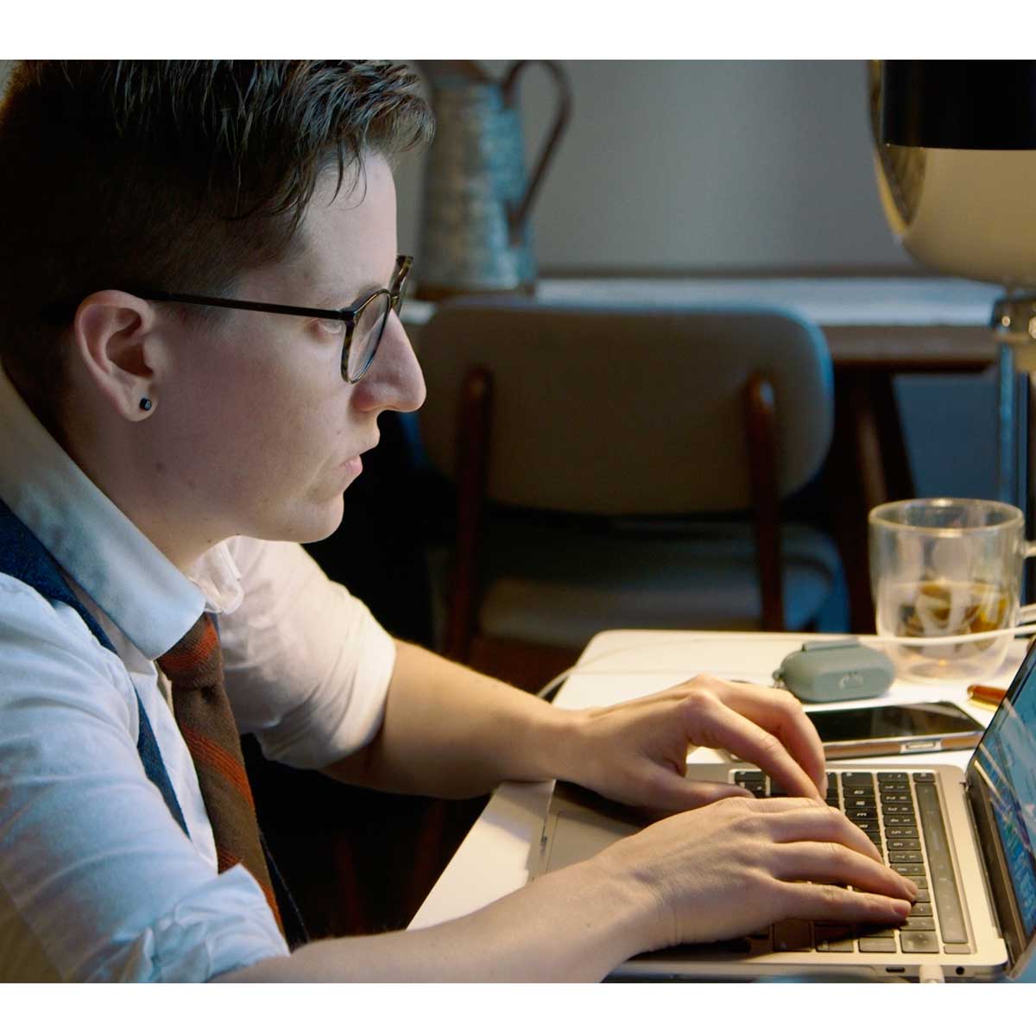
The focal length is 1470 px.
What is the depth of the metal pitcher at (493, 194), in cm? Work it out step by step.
Opposite edges: (484, 62), (481, 293)
True span ~ 37.5 cm
Apparent span = sqrt((484 - 481)**2 + (293 - 62)**2) = 231 px
Depth = focal length * true span / apparent span = 1470 * 37.5 / 231 = 238.6 cm
